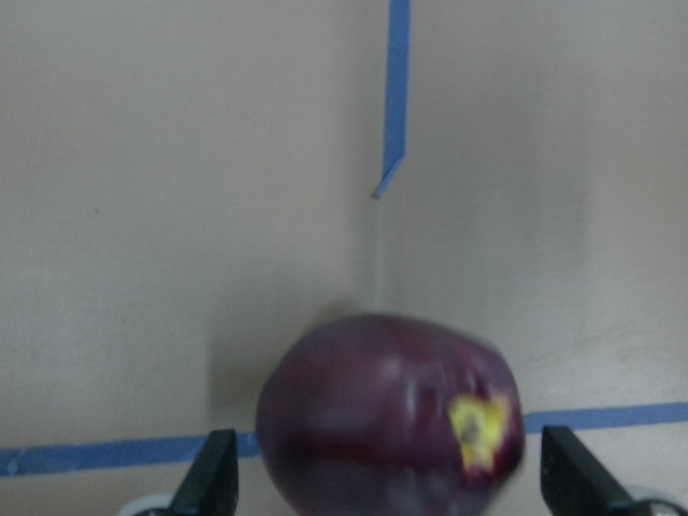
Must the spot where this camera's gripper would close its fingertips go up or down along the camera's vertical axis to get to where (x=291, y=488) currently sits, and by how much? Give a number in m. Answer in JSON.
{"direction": "down", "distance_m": 0.019}

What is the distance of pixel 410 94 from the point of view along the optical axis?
215mm

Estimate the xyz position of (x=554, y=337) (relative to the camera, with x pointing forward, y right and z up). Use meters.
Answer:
(0.234, 0.097, -0.036)

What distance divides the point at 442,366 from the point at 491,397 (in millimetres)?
21

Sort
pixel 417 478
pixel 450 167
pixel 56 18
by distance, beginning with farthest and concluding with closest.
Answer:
pixel 450 167 > pixel 56 18 > pixel 417 478

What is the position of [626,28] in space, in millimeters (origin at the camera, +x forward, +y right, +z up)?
(245, 138, 114)

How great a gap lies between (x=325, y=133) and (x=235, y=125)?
3.6 centimetres

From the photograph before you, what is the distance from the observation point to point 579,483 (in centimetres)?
11.9

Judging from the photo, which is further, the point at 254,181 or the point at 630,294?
the point at 630,294

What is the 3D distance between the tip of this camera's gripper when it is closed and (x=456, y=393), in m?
0.027

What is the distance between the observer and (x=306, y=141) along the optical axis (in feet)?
0.668

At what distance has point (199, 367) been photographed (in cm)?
19.3

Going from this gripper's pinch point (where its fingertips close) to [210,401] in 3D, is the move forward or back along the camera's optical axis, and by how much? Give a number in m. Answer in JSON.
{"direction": "forward", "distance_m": 0.034}

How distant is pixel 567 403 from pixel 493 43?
0.560 feet

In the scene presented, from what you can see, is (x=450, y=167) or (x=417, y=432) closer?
(x=417, y=432)

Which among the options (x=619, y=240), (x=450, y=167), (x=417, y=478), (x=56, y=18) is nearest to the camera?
(x=417, y=478)

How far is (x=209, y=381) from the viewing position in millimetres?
194

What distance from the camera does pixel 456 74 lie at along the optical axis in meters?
0.221

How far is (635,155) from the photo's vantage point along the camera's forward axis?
0.247 meters

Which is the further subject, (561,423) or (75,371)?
(561,423)

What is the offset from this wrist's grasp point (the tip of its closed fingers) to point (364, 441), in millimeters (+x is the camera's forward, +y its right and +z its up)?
(-7, -7, 2)

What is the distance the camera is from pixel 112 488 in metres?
0.185

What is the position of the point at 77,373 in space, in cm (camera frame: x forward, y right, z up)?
(18.2, -9.8, -4.1)

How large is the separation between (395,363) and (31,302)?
131 millimetres

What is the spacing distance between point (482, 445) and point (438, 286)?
0.252 feet

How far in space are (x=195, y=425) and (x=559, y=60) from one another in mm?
228

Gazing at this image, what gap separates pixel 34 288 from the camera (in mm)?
178
